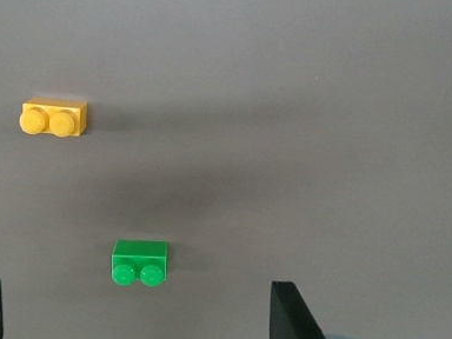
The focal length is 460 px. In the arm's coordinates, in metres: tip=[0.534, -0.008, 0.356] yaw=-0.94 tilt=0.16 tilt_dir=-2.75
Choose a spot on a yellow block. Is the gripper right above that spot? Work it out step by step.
Yellow block: pixel (58, 117)
Spot straight below the gripper: (169, 96)
Gap right in the picture ≈ -0.115 m
Gap up in the picture ≈ -0.010 m
Picture right, in the arm's axes = (cos(yaw), sin(yaw)) = (cos(-0.94), sin(-0.94)) = (0.590, -0.808)
Picture up, in the arm's axes = (-sin(yaw), cos(yaw)) = (0.808, 0.590)
Move = gap right × picture right + gap up × picture up = -0.115 × (0.590, -0.808) + (-0.010) × (0.808, 0.590) = (-0.076, 0.087) m
Target = tip + move = (0.534, -0.008) + (-0.076, 0.087) = (0.458, 0.079) m
Length of the move = √((-0.076)² + 0.087²) = 0.116 m
Lined up (within 0.02 m)? 0.116 ≥ 0.02, so no
